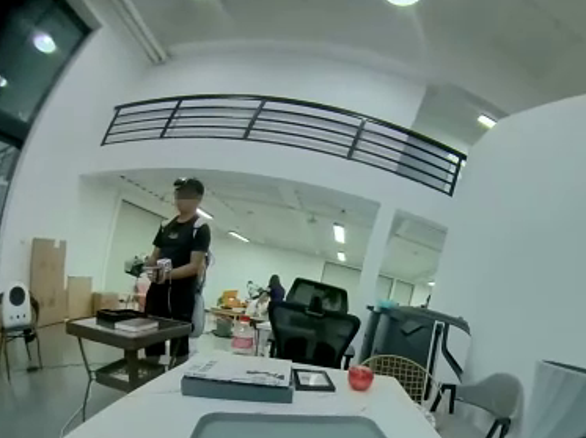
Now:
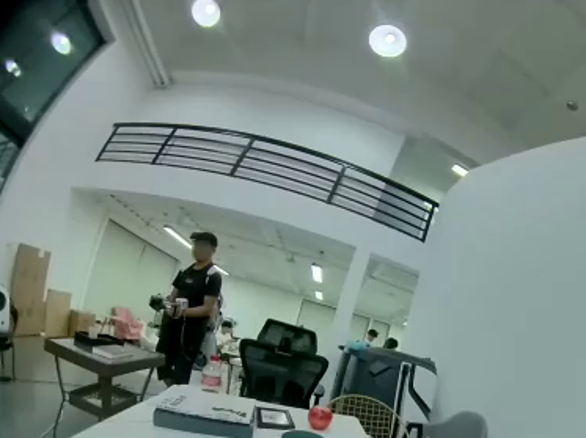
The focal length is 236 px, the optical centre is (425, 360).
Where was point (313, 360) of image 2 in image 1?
[345, 319]
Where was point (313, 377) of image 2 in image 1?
[343, 339]
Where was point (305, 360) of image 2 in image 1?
[336, 319]
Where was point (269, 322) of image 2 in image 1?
[297, 281]
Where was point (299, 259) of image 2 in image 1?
[320, 220]
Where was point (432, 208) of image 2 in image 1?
[459, 160]
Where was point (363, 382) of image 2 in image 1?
[395, 342]
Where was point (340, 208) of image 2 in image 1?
[361, 163]
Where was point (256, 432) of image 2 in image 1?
[296, 395]
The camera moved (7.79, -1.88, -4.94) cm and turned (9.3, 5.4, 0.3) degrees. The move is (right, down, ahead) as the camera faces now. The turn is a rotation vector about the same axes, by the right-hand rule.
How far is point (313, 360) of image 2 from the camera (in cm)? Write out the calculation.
Match in image 1: (345, 319)
Lens distortion: too large to triangulate
Estimated depth ≈ 128.8 cm
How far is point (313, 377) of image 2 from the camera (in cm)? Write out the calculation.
Match in image 1: (343, 339)
Lens distortion: too large to triangulate
Estimated depth ≈ 136.1 cm
